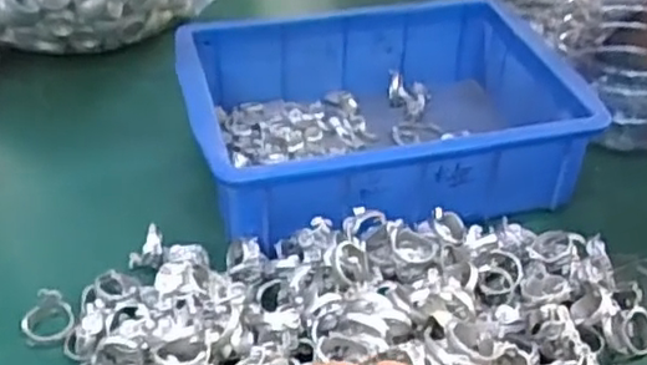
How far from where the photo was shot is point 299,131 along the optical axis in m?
0.549

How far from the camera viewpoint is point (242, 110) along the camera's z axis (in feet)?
1.860

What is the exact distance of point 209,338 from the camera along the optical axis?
1.196 ft

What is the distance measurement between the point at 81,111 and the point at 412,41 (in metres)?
0.254

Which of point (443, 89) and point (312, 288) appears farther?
point (443, 89)

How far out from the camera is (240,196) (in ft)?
1.405

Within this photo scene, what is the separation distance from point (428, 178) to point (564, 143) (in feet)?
0.279

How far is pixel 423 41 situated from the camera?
0.587 m

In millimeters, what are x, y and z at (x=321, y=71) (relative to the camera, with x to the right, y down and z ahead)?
(-1, -81, 575)

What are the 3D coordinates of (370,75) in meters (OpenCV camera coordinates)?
(0.035, -0.080, 0.587)

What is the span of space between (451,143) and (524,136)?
44 millimetres

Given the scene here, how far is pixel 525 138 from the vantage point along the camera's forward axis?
17.84 inches

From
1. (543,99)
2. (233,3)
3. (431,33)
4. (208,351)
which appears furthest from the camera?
(233,3)

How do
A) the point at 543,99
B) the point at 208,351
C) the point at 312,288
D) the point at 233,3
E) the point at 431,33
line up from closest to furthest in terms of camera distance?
the point at 208,351 → the point at 312,288 → the point at 543,99 → the point at 431,33 → the point at 233,3

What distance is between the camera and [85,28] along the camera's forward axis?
0.588 meters

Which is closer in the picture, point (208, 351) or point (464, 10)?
point (208, 351)

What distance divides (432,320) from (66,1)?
1.177 feet

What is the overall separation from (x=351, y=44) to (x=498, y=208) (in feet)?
0.565

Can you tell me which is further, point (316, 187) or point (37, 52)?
point (37, 52)

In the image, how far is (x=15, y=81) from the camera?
61.4 cm

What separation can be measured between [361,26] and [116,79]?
0.661 feet

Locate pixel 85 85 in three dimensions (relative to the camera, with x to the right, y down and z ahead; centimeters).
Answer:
(-18.6, -7.6, 61.9)

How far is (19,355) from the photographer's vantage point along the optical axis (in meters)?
0.402
